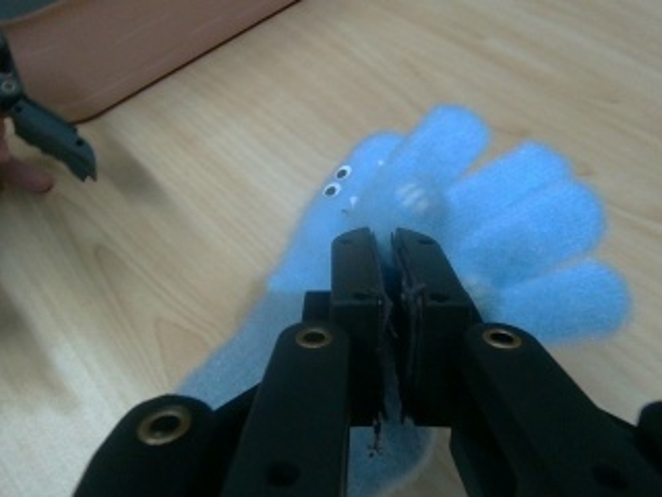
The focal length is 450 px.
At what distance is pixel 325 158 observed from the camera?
0.259 meters

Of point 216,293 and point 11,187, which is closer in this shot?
point 216,293

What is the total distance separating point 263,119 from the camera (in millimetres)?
278

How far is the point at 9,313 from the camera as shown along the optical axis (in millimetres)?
217

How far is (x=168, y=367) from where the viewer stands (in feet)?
0.656

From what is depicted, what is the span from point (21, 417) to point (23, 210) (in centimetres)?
11.7

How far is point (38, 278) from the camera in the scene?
226 millimetres

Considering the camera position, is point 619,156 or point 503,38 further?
point 503,38

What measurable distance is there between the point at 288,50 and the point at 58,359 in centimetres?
23.7

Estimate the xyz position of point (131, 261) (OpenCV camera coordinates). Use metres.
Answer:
(-0.102, 0.007, 0.229)

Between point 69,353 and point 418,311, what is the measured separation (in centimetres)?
18.9

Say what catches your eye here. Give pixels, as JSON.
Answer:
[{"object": "blue glove", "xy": [476, 208]}]

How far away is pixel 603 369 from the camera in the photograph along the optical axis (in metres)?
0.190

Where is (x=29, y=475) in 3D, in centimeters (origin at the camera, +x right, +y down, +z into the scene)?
(-12.1, 9.1, 18.0)

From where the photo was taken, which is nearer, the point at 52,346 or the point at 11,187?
the point at 52,346

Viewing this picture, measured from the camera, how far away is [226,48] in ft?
1.040

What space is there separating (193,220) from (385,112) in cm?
13.2

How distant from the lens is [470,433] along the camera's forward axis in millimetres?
71
